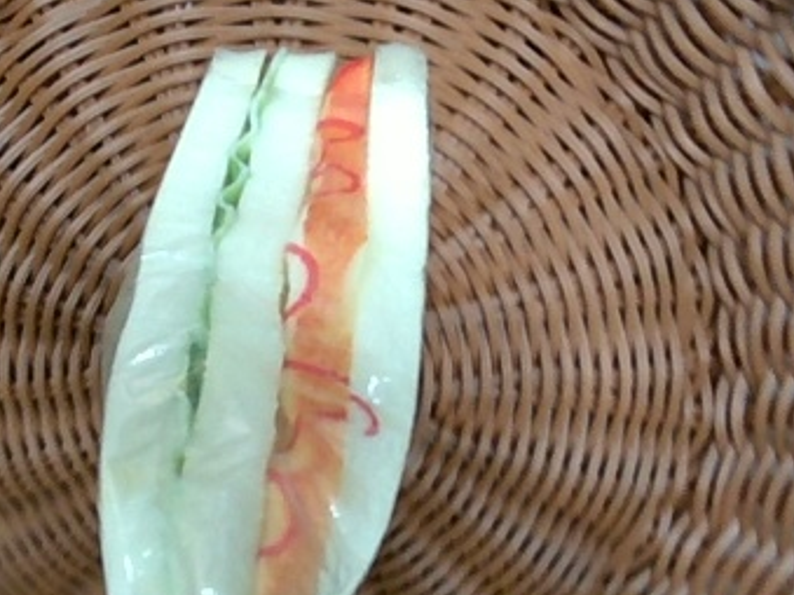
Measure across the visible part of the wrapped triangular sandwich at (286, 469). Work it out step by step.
Actual span ≈ 4.7 cm
Endpoints: (102, 446), (399, 483)
Span in pixels = √((399 - 102)² + (483 - 446)²) = 299 px
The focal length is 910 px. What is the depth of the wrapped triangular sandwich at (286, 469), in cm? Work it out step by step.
Distance = focal length × actual span / span in pixels = 910 × 4.7 / 299 = 14.3 cm
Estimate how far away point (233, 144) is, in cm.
16.8
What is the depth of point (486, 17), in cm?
21.8
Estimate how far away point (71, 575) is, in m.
0.250
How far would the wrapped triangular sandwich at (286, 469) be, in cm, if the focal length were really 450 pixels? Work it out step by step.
Distance = focal length × actual span / span in pixels = 450 × 4.7 / 299 = 7.1 cm
